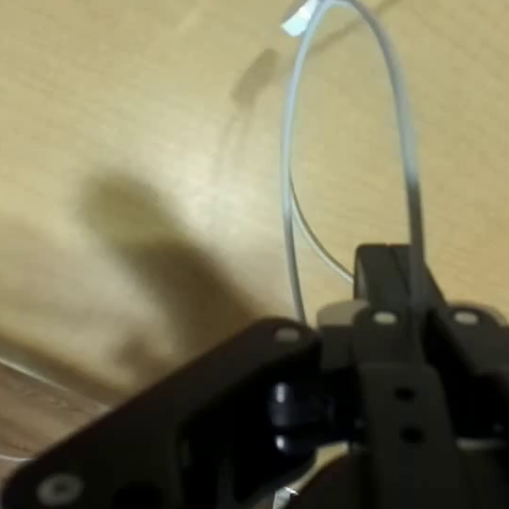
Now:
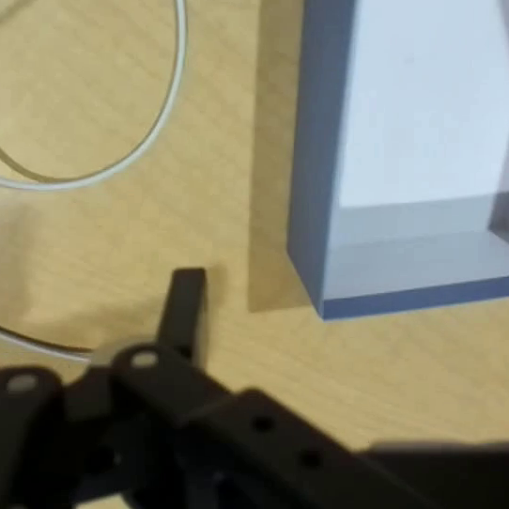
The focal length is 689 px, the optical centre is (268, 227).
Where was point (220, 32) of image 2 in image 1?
out of view
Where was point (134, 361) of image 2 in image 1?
on the gripper
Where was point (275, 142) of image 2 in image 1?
out of view
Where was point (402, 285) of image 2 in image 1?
out of view
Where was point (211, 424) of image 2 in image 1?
on the gripper
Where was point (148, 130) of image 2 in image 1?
out of view
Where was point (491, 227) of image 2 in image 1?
out of view
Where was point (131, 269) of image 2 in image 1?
out of view
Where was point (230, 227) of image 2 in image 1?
out of view
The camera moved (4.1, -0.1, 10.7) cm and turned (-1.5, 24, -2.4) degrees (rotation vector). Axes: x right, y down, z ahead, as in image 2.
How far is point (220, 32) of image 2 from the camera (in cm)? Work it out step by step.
In image 1: out of view, so can't triangulate
Estimated depth ≈ 27.8 cm
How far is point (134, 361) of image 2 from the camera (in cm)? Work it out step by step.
In image 1: it moves with the camera, so can't triangulate
Estimated depth ≈ 11.4 cm
